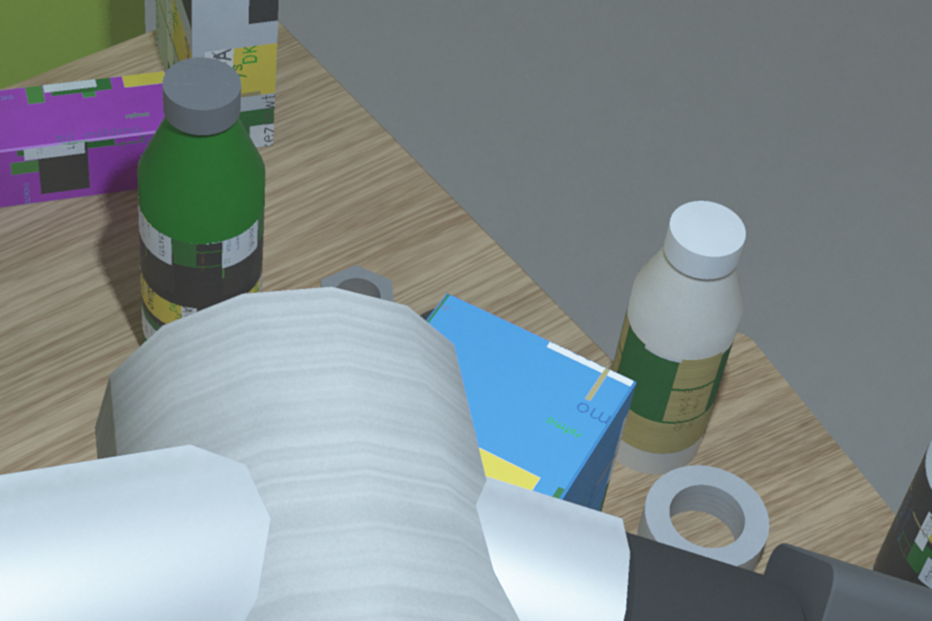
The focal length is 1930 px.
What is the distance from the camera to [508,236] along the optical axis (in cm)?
201.5

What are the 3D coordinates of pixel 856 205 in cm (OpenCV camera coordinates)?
(42.6, -11.5, 210.0)

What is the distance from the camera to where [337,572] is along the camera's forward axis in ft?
1.393

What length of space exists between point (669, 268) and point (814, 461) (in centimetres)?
14.3

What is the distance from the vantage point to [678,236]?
2.455 feet

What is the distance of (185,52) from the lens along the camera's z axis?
2.954 ft

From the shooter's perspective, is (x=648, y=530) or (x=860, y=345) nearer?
(x=648, y=530)

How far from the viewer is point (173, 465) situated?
0.438 meters

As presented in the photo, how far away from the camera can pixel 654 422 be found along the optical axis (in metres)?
0.809

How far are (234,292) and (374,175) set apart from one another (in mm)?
159

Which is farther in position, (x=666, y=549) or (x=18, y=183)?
(x=18, y=183)

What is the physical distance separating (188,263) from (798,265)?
1.334 metres

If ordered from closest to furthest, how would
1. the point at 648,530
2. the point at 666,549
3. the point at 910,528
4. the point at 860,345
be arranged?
the point at 666,549 < the point at 910,528 < the point at 648,530 < the point at 860,345

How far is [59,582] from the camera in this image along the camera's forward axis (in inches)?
15.51

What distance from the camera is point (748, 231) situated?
205.7 centimetres

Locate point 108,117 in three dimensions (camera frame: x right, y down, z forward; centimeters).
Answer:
(-16.6, -8.9, 89.4)

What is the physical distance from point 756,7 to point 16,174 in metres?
1.556

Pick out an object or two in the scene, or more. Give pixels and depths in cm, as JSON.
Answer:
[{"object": "bottle", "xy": [199, 198], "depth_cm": 75.6}]
